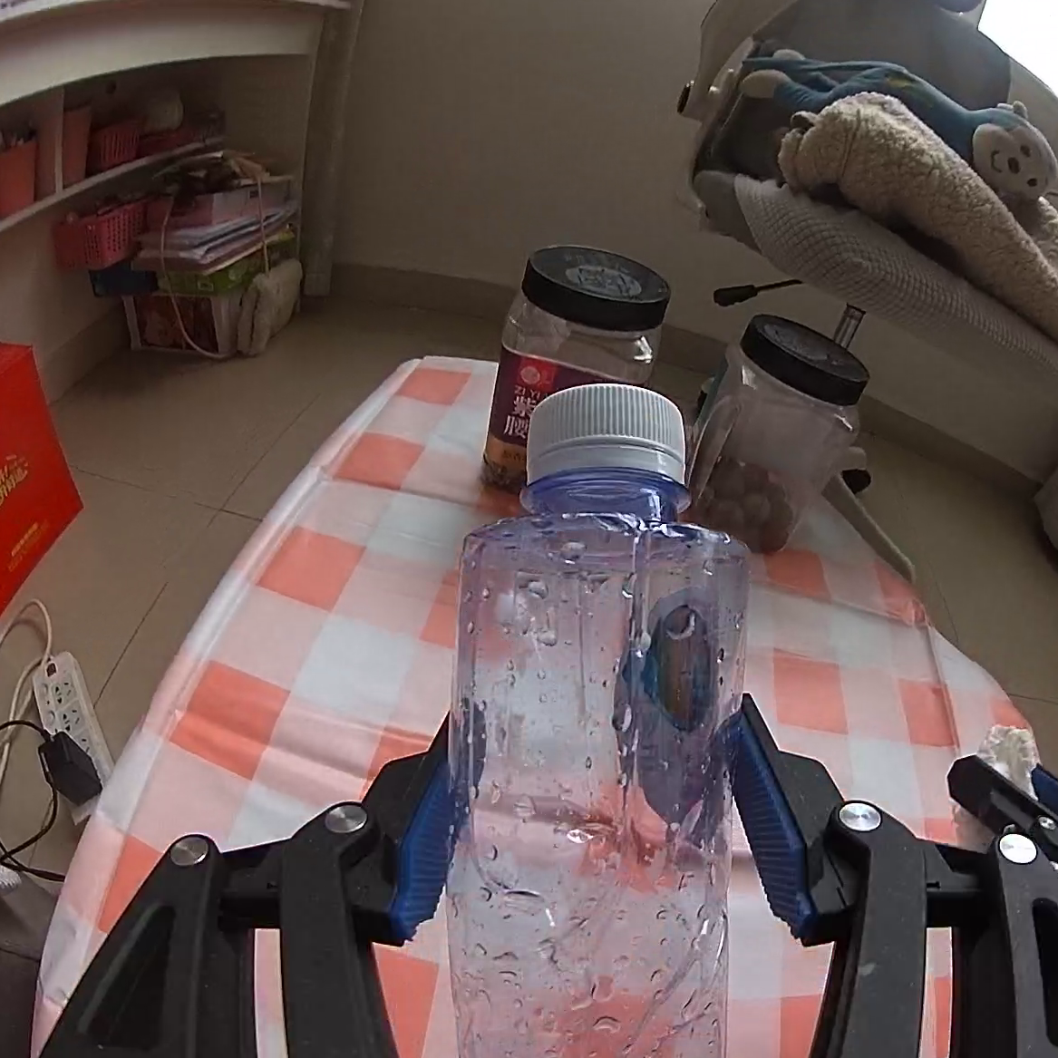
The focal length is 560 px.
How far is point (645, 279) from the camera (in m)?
0.324
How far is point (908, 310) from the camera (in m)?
0.390
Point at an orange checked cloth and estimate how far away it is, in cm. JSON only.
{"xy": [315, 670], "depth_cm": 27.5}
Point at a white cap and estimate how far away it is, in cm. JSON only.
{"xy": [602, 424], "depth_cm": 11.0}
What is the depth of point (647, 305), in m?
0.302
